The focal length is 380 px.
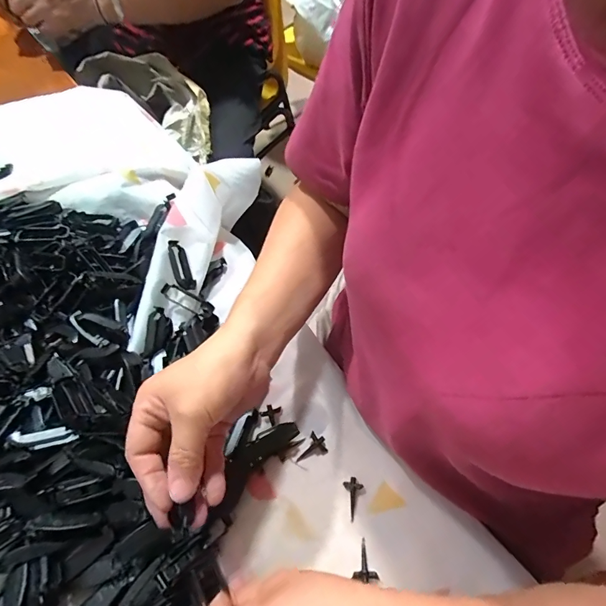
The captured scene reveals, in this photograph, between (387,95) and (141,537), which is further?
(141,537)

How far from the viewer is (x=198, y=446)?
0.770 ft

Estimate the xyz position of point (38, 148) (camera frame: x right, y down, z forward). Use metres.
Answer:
(-0.422, -0.247, 0.605)

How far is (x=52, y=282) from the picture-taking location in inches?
15.34

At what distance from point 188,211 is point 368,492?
0.329 m

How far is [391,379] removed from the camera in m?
0.256

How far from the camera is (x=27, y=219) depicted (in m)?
0.421

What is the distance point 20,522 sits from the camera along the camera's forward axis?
0.291 meters

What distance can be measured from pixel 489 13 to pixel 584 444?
0.633ft

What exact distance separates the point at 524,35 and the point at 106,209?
0.465 meters

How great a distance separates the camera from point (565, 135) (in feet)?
0.499

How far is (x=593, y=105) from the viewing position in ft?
0.473

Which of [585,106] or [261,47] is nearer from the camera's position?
[585,106]

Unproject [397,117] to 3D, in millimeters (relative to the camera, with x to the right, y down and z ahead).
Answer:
(52, -102, 209)

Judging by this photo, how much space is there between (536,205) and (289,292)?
18.4 cm

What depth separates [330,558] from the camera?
0.309 metres

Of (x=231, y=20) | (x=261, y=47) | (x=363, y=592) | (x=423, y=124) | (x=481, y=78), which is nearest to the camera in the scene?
(x=481, y=78)

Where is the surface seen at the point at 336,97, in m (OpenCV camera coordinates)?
(0.024, -0.147, 0.270)

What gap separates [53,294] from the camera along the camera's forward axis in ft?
1.278

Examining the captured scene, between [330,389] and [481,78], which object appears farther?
[330,389]

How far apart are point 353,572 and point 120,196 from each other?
0.469 metres

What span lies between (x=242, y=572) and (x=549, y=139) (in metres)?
0.353

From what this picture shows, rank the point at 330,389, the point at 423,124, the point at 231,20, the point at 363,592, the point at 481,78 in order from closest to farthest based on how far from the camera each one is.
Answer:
1. the point at 481,78
2. the point at 423,124
3. the point at 363,592
4. the point at 330,389
5. the point at 231,20
